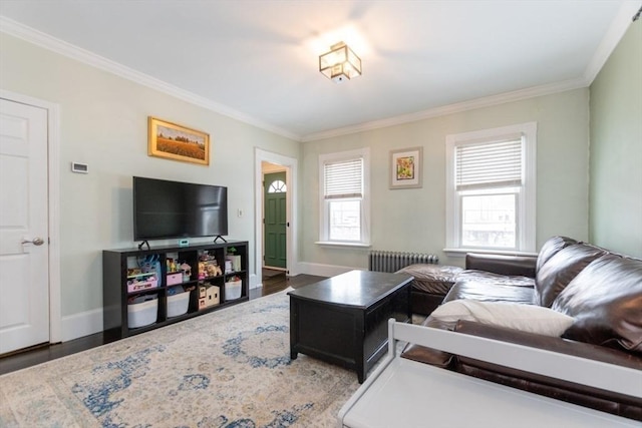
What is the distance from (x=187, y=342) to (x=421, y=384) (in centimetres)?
223

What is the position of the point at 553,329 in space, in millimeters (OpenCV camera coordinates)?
(952, 473, 1145)

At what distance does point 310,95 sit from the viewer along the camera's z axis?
3.62m

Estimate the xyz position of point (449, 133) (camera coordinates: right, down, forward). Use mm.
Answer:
(1836, -1143, 3975)

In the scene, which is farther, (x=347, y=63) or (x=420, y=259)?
(x=420, y=259)

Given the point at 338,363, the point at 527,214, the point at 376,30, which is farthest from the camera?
the point at 527,214

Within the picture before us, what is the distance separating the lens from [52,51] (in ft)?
8.16

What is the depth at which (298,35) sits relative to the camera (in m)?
2.39

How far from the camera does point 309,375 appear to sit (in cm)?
195

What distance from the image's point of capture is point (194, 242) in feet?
11.8

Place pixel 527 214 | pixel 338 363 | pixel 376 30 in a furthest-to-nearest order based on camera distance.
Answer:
1. pixel 527 214
2. pixel 376 30
3. pixel 338 363

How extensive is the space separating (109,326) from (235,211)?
199 centimetres

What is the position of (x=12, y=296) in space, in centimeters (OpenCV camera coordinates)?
(-256, 68, 231)

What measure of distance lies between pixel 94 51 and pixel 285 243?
13.4 ft

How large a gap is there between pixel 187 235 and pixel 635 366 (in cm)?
354

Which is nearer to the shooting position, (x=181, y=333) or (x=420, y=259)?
(x=181, y=333)

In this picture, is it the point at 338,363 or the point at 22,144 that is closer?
the point at 338,363

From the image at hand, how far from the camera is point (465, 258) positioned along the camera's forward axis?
3.56m

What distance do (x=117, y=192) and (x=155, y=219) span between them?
1.50 feet

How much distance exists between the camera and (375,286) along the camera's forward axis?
2.36 metres

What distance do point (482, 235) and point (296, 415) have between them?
3.32m

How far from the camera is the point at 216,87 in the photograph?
3377mm

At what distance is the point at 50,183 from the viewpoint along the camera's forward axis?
2.48m
